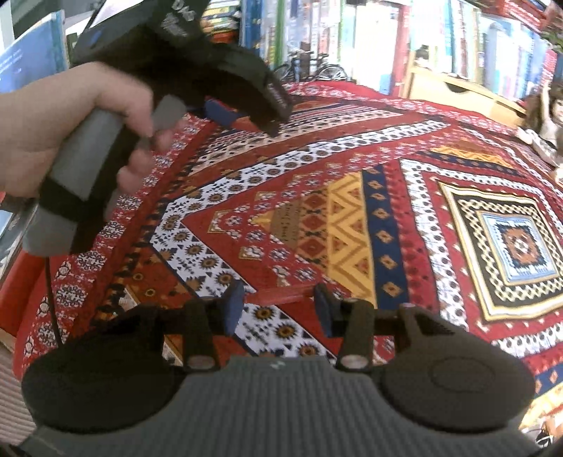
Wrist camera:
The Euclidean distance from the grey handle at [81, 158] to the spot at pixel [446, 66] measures 717mm.
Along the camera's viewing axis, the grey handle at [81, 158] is 102mm out.
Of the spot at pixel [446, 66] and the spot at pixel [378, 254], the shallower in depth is the spot at pixel [378, 254].
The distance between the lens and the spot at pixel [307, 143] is 346mm.
